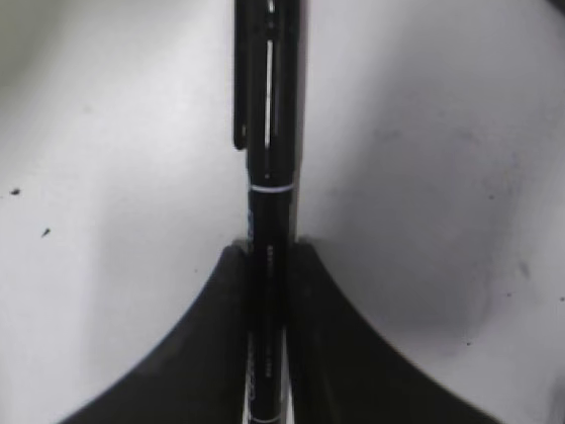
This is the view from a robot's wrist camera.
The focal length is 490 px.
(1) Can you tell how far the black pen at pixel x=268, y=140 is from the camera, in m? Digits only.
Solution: 0.107
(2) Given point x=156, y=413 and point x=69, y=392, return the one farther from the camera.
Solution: point x=69, y=392
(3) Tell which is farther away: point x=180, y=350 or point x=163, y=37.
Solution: point x=163, y=37
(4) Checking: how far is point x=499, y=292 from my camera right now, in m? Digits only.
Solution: 0.119
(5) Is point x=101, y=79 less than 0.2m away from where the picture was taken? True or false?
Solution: true
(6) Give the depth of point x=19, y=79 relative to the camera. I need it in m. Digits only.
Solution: 0.111
